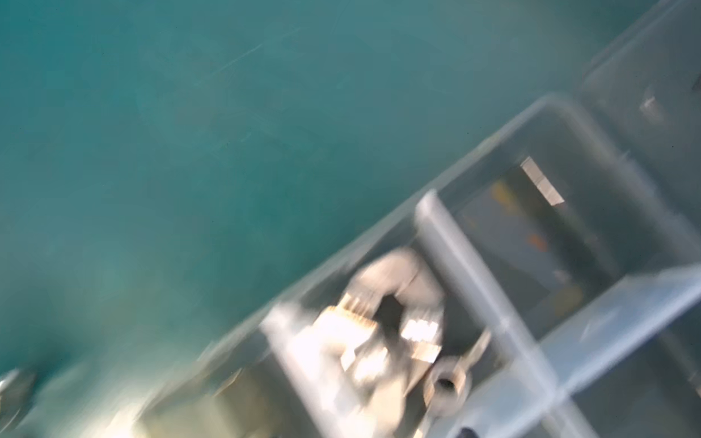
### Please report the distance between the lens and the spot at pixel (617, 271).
168mm

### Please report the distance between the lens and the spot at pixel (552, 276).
172mm

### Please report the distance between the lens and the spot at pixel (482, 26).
209mm

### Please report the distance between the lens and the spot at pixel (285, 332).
133mm

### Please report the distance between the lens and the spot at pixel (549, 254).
174mm

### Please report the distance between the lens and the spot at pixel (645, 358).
159mm

